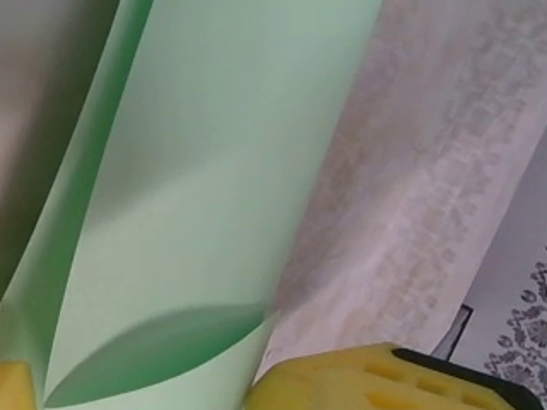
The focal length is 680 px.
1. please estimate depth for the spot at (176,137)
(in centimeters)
Approximately 10 cm.
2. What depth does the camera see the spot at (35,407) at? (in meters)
Approximately 0.09 m.
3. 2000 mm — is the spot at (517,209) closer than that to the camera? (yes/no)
Yes.
